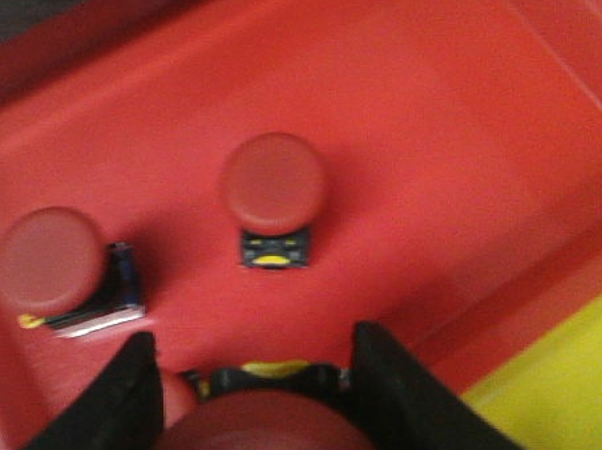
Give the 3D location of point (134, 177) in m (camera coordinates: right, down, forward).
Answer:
(-0.081, -0.023, 0.315)

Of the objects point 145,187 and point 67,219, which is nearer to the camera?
point 67,219

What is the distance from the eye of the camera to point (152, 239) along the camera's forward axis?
1.007 feet

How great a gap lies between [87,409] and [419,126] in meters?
0.261

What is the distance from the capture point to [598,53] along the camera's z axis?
1.038ft

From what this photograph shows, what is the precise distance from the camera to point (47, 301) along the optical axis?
8.61 inches

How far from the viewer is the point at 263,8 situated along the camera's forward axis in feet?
1.124

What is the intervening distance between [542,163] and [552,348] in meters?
0.085

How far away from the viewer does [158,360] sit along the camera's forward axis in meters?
0.101

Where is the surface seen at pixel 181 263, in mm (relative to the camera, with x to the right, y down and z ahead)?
(-56, 18, 304)

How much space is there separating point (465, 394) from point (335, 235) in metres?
0.087

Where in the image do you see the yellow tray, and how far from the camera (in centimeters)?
(586, 388), 28.7 centimeters

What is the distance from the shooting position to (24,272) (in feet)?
0.723

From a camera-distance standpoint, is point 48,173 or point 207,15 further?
point 207,15

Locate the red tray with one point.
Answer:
(467, 97)

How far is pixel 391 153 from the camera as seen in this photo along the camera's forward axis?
0.317 m

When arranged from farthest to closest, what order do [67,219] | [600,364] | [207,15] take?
[207,15]
[600,364]
[67,219]

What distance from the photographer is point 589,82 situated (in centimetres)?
32.6

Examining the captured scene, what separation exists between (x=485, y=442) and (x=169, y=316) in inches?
9.18
